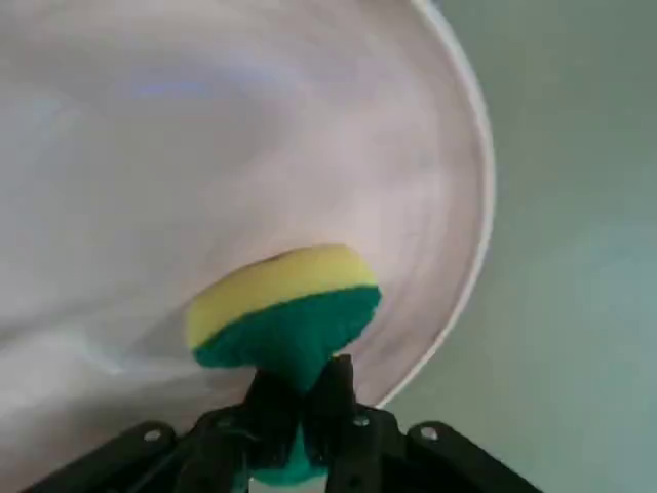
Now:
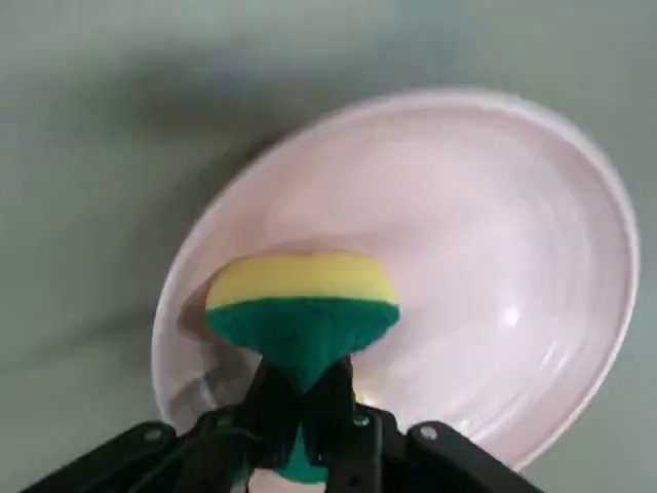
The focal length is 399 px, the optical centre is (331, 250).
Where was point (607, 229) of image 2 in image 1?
[453, 124]
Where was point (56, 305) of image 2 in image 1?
out of view
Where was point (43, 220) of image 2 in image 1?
out of view
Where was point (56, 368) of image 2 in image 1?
out of view
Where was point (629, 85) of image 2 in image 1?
out of view
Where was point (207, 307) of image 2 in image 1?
moved
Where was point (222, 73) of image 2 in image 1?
out of view
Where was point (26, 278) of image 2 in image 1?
out of view
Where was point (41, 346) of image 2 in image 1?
out of view
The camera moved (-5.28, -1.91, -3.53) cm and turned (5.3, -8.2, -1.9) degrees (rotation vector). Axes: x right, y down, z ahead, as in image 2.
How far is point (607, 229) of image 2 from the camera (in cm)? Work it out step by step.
Match in image 1: (453, 124)
Lens distortion: small
Without the rotation = (453, 124) rotated by (-5.3, 8.2, 1.9) degrees = (519, 163)
Shift in x = 519 − 607 = -88 px
Pixels from centre = 519 − 331 = 188 px
Depth = (focal length × move right − pixels from centre × move ahead) / shift = (399 × (-5.28) − 188 × (-3.53)) / (-88) = (-2106.72 − (-663.64)) / (-88) = -1443.08 / (-88) = 16.4 cm
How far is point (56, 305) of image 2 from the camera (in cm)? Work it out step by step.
Match in image 1: out of view, so can't triangulate
Estimated depth ≈ 14.7 cm
